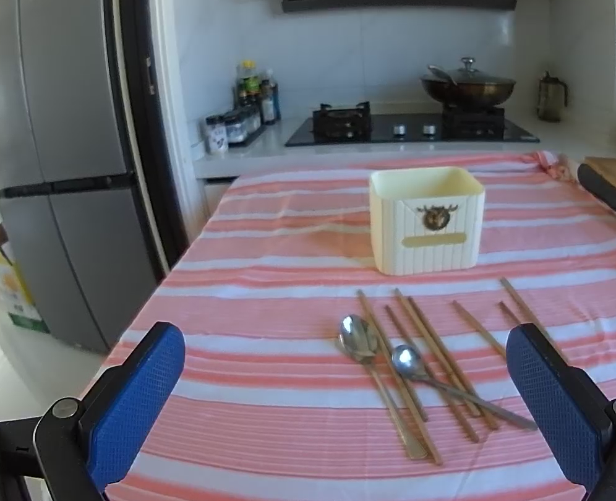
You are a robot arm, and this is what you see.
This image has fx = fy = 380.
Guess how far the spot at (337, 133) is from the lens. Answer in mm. The camera is 1133mm from the spot at (337, 133).
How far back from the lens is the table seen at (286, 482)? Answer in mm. The camera is 292mm from the table seen at (286, 482).
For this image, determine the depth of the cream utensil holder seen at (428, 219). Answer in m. Close to 0.503m.
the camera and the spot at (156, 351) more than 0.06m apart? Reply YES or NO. YES.
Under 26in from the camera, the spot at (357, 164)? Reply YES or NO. NO.
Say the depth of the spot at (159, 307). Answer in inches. Estimated at 21.4in.
